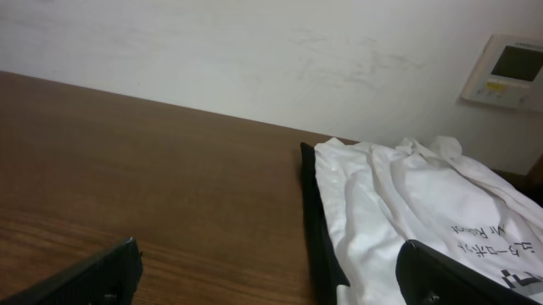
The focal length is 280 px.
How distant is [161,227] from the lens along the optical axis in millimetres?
321

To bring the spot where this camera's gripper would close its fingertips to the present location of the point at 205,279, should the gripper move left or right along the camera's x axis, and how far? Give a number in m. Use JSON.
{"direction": "left", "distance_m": 0.063}

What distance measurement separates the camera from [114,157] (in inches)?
16.86

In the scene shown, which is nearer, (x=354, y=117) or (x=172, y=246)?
(x=172, y=246)

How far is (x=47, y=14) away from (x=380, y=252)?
75.8 cm

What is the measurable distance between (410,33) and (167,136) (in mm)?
495

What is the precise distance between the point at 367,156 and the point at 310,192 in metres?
0.121

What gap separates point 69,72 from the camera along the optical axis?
63.0 centimetres

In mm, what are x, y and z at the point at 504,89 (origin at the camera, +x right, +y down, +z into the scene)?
(463, -123, 536)

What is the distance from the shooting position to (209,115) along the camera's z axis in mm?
624

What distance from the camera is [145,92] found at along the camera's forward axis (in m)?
0.635

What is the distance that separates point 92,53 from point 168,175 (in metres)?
0.399

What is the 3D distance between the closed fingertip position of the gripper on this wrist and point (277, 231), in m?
0.260

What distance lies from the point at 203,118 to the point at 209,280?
0.397 m

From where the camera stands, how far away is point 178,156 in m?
0.461

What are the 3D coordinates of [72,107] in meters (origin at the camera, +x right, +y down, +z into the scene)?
(-0.396, -0.090, 0.550)

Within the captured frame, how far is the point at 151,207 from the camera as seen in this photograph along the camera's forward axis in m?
0.346

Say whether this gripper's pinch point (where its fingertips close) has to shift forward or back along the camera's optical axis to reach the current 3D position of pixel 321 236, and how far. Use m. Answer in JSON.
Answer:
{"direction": "forward", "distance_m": 0.205}

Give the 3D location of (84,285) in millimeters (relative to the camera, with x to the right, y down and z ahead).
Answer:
(-45, 33, 66)

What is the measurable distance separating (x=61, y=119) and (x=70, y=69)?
0.635ft

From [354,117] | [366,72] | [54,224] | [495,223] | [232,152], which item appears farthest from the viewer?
[354,117]

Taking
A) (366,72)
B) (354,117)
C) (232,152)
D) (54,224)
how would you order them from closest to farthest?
(54,224)
(232,152)
(366,72)
(354,117)

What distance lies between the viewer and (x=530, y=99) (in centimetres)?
54.0

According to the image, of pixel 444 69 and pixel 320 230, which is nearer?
pixel 320 230

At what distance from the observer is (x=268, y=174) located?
1.499 ft

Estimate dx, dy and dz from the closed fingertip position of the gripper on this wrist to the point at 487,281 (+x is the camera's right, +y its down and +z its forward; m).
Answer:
(0.052, -0.004, -0.031)

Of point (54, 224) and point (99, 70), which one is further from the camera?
point (99, 70)
